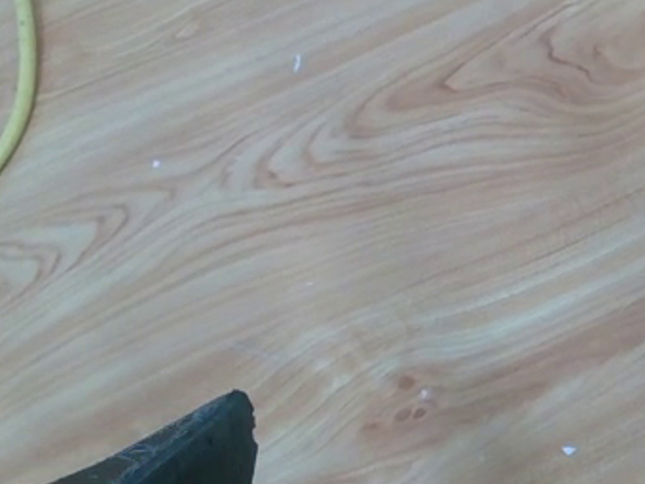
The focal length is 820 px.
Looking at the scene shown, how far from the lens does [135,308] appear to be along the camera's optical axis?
311 mm

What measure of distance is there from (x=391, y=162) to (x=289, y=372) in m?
0.083

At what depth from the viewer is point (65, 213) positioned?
1.088 ft

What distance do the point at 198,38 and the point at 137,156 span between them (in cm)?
5.2

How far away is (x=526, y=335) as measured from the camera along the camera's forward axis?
0.265 m

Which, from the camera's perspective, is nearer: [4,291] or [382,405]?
[382,405]

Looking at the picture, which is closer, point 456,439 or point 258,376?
point 456,439

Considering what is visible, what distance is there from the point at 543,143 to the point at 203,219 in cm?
12.5

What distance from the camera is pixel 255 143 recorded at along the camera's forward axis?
0.318m

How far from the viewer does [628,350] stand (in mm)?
253

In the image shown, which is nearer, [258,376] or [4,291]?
[258,376]

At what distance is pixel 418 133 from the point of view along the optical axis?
300 mm

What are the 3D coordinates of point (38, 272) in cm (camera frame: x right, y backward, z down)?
(-10.1, -32.7, 1.2)

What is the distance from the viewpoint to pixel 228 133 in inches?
12.69

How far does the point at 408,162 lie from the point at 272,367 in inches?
3.41

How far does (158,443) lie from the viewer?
123mm

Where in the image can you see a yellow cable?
(27, 67)

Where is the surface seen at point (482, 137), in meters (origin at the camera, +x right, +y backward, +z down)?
(0.057, -0.292, -0.037)
